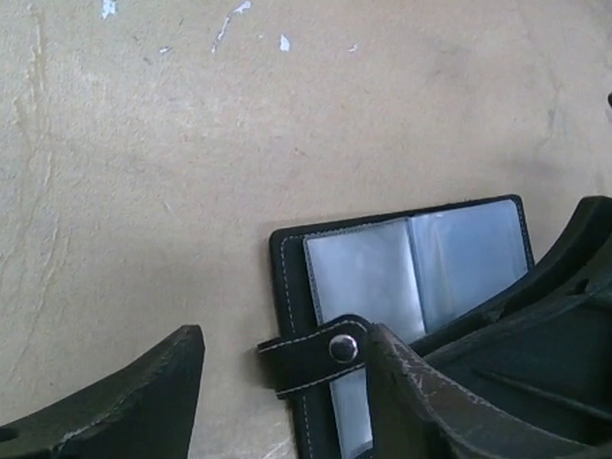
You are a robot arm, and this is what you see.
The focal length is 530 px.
1. Depth of pixel (79, 150) from the viewer (cm)?
approx. 17.5 cm
2. Could you estimate how far pixel (247, 8) is from the camera (cm)?
approx. 21.7 cm
3. At what distance from the camera does pixel (88, 412) appear (cm)?
approx. 8.4 cm
